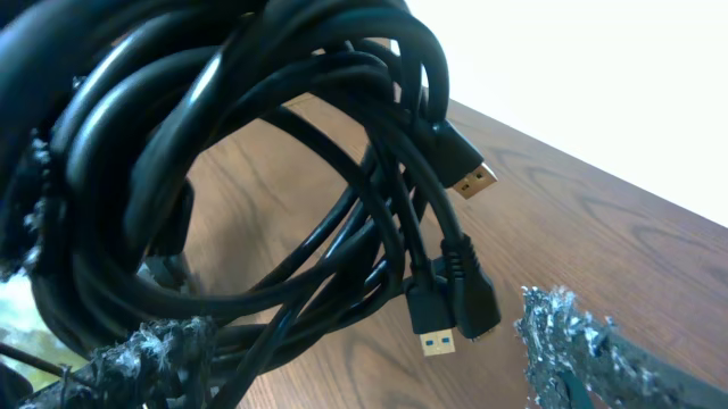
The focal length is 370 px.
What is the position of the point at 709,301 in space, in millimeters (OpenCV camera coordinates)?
(454, 129, 477)

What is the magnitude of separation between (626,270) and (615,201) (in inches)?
6.14

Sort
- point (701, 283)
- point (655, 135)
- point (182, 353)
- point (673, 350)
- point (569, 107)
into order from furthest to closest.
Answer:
point (569, 107) > point (655, 135) > point (701, 283) > point (673, 350) > point (182, 353)

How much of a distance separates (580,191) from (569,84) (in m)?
0.203

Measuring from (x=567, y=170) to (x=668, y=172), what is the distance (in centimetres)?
15.2

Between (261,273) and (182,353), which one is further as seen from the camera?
(261,273)

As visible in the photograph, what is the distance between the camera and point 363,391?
0.440m

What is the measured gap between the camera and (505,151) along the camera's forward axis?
774 millimetres

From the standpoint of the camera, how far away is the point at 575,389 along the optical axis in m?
0.078

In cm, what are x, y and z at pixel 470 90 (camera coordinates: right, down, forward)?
(27.1, -27.8, 91.0)

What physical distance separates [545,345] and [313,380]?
42.6cm

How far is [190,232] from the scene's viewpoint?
0.693 m

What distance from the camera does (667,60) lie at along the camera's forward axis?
545 mm

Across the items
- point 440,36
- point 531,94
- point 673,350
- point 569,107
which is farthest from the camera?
point 440,36

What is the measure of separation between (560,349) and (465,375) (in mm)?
409

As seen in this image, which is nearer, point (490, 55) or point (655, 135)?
point (655, 135)

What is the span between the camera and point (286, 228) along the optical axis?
672 mm

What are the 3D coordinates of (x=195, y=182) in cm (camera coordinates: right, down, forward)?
(-36.7, -4.5, 81.7)

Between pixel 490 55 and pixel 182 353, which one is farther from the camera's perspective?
pixel 490 55

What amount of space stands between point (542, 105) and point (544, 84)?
0.042 m

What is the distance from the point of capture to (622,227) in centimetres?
58.4

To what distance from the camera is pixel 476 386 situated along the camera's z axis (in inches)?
16.91

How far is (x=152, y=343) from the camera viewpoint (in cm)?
7.0
